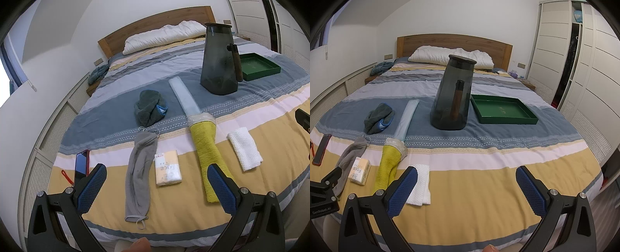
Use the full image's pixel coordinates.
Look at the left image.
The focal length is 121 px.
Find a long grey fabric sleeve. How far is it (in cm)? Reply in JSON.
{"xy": [140, 171], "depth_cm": 25.5}
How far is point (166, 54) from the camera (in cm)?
89.5
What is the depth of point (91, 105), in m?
0.714
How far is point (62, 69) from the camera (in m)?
0.988
